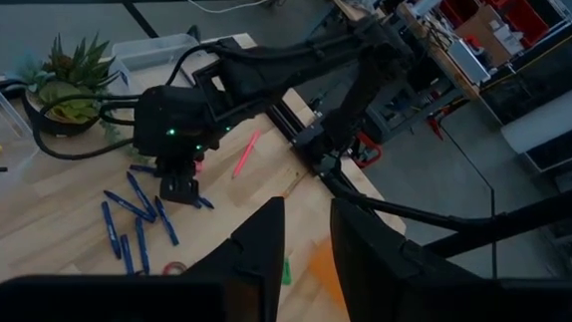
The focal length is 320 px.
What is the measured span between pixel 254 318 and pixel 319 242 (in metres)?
0.69

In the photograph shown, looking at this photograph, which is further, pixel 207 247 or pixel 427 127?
pixel 427 127

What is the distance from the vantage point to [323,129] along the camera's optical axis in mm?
778

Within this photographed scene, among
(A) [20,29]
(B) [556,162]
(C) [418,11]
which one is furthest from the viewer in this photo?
(B) [556,162]

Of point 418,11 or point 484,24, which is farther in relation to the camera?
point 484,24

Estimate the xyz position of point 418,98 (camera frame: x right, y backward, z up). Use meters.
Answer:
(1.210, -2.964, 0.576)

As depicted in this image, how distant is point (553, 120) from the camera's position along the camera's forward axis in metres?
5.29

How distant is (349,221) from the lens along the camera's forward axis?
0.09 m

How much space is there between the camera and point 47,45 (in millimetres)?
1522

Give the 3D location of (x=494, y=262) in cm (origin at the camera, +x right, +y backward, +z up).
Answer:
(221.3, -343.1, -107.9)

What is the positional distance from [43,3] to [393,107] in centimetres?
266.1

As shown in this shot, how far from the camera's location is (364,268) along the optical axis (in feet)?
0.25

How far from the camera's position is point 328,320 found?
627mm

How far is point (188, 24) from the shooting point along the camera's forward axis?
2312mm

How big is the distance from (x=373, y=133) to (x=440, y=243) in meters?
1.94

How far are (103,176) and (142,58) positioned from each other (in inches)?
10.11

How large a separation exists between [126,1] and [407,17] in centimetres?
181.7

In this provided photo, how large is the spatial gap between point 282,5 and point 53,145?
3456 millimetres

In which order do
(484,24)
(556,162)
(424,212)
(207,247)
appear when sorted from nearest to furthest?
(207,247)
(424,212)
(484,24)
(556,162)

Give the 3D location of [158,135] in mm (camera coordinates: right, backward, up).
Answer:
(-158, -396, 32)

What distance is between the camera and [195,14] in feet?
7.94

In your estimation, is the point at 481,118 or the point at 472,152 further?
the point at 481,118

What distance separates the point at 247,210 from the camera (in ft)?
2.09
